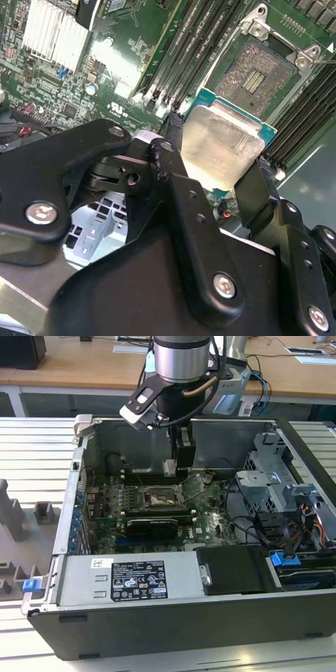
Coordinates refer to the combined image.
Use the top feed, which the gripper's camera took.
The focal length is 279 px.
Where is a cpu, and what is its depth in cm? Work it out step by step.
Pixel: (220, 146)
Edge pixels: (183, 124), (250, 164)
Apparent size = √((250 − 183)² + (164 − 124)²) = 78 px
Physical size ≈ 4.2 cm
Depth = focal length × physical size ÷ apparent size = 279 × 4.2 ÷ 78 = 15.0 cm
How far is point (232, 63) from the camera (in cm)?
23.2
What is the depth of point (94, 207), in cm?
31.5
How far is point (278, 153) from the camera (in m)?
0.280
